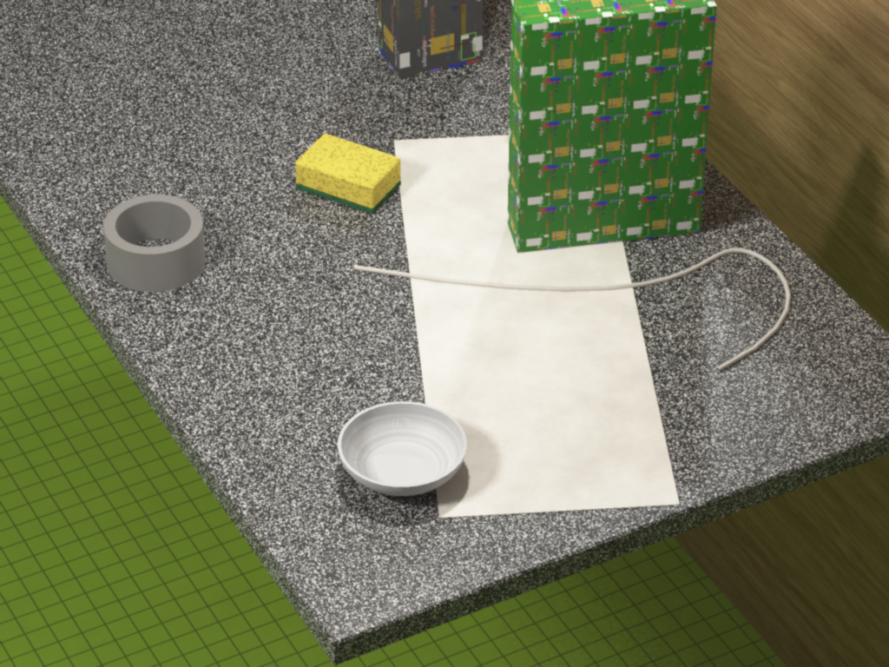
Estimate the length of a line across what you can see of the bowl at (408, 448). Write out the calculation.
True size ≈ 11.8 cm
Edge pixels: (338, 448), (465, 448)
Apparent size = 465 − 338 = 127 px
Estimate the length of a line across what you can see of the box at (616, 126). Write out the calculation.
True size ≈ 19.8 cm
Edge pixels: (510, 124), (707, 128)
Apparent size = √((707 − 510)² + (128 − 124)²) = 197 px
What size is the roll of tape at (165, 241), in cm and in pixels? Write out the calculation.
True size ≈ 9.7 cm
Edge pixels: (105, 246), (203, 239)
Apparent size = √((203 − 105)² + (246 − 239)²) = 98 px
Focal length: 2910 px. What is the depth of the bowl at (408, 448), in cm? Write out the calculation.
Distance = focal length × true size / apparent size = 2910 × 11.8 / 127 = 270.4 cm
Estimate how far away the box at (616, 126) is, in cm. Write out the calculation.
Distance = focal length × true size / apparent size = 2910 × 19.8 / 197 = 292.5 cm
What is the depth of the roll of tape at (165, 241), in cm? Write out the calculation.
Distance = focal length × true size / apparent size = 2910 × 9.7 / 98 = 288.0 cm
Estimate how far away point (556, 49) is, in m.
2.81
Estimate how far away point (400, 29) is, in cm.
315.6
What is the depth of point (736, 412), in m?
2.77
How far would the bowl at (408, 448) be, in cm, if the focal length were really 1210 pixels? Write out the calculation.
Distance = focal length × true size / apparent size = 1210 × 11.8 / 127 = 112.4 cm
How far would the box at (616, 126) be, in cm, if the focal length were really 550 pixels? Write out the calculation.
Distance = focal length × true size / apparent size = 550 × 19.8 / 197 = 55.3 cm
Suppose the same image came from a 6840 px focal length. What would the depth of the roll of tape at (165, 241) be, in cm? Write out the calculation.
Distance = focal length × true size / apparent size = 6840 × 9.7 / 98 = 677.0 cm
